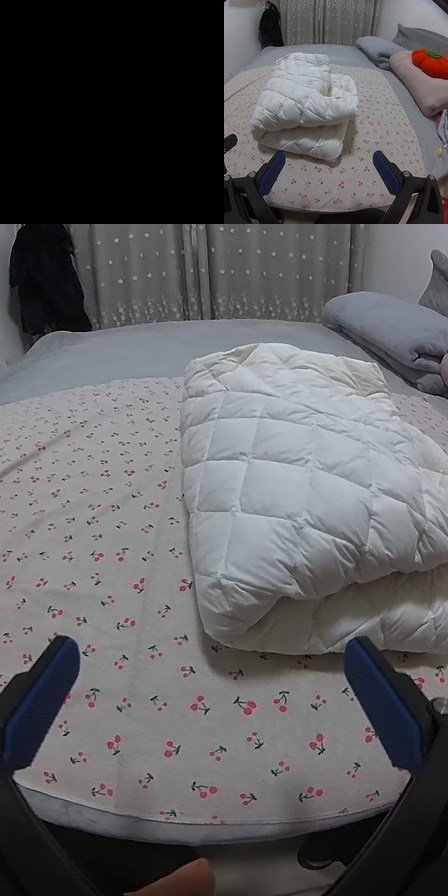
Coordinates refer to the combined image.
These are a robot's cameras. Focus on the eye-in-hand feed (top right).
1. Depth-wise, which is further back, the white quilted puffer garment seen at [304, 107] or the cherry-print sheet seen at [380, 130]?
the cherry-print sheet
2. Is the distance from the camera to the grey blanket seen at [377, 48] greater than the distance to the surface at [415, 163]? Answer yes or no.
yes
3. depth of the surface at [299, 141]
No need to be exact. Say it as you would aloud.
twenty-two centimetres
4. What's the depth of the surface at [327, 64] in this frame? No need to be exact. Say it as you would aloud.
thirty centimetres
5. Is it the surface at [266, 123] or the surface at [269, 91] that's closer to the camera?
the surface at [266, 123]
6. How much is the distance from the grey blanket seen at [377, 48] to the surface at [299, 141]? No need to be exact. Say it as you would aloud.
ninety-nine centimetres
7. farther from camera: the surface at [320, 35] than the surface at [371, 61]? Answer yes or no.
yes
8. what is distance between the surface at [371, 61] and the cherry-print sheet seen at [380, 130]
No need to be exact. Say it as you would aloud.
eighty-two centimetres
